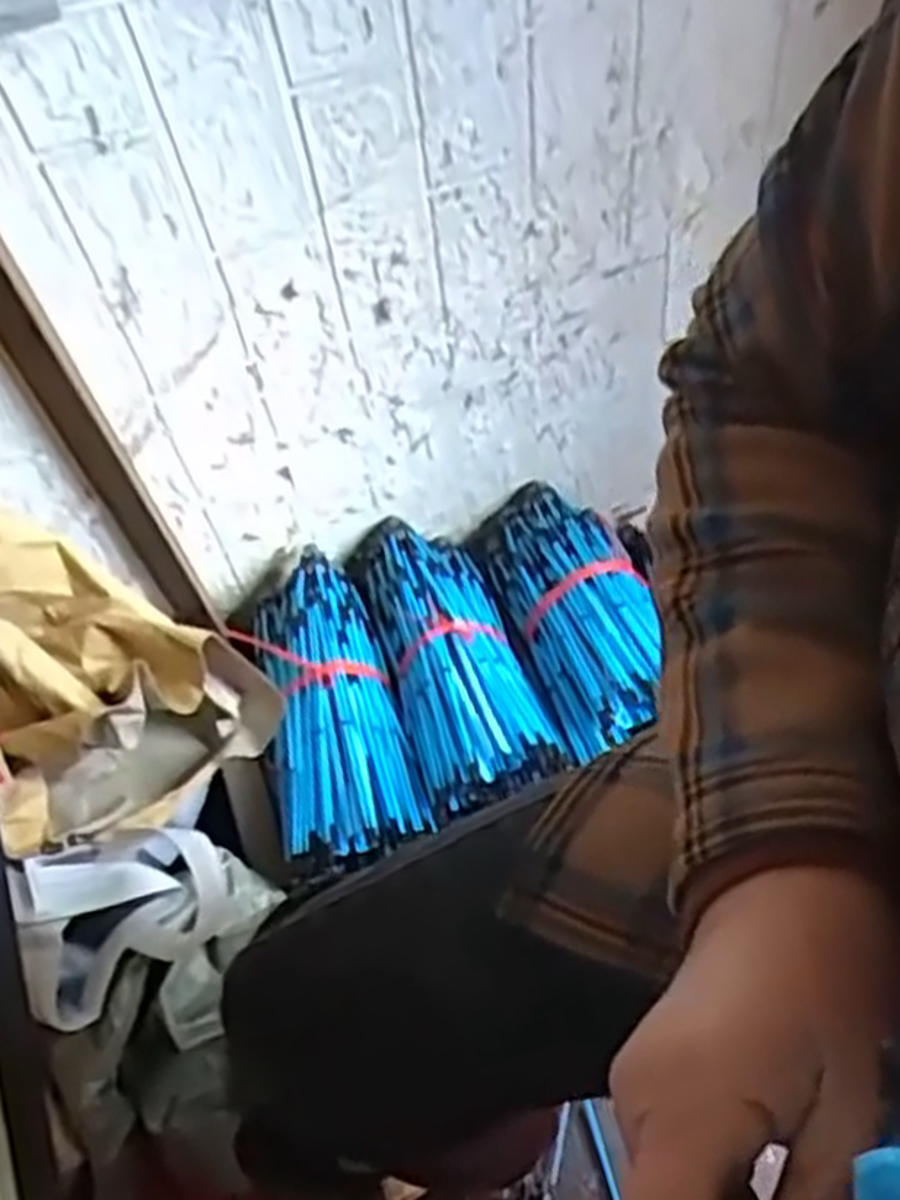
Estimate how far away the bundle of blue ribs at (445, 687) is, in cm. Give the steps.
Endpoints: (384, 519), (508, 797)
Actual span ≈ 27.2 cm
Span in the image = √((508 - 384)² + (797 - 519)²) = 304 px
Focal length ≈ 1140 px
Distance = focal length × actual span / span in the image = 1140 × 27.2 / 304 = 102.0 cm
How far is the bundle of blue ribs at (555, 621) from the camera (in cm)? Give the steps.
Endpoints: (520, 489), (641, 731)
Actual span ≈ 24.4 cm
Span in the image = √((641 - 520)² + (731 - 489)²) = 271 px
Distance = focal length × actual span / span in the image = 1140 × 24.4 / 271 = 102.6 cm
